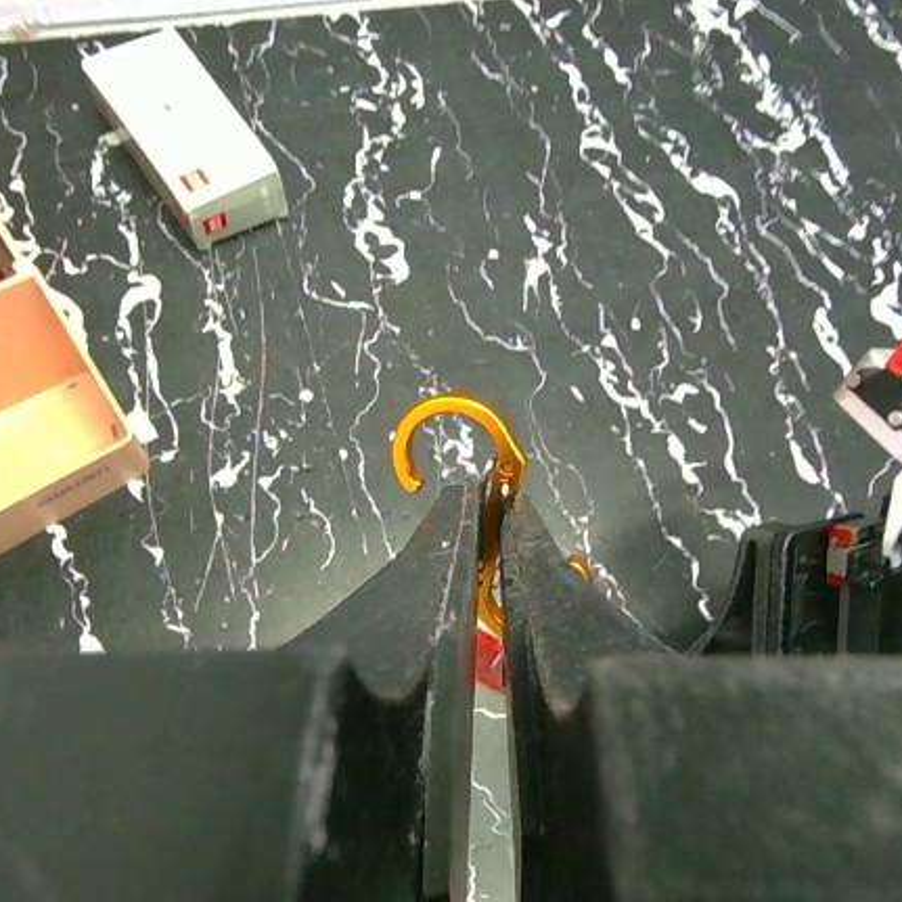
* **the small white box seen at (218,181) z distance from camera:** 414 millimetres.
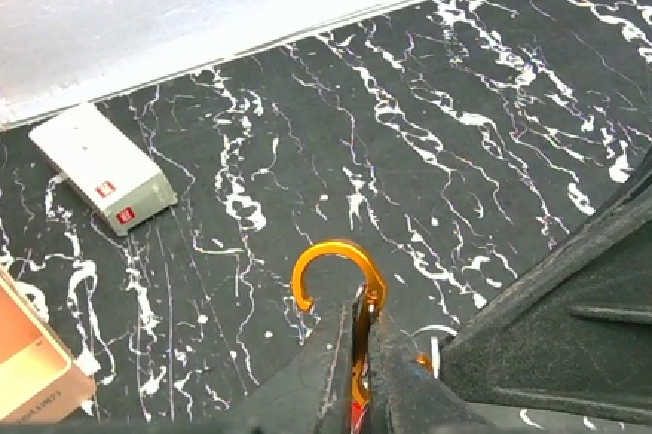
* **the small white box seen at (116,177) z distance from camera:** 433 millimetres.
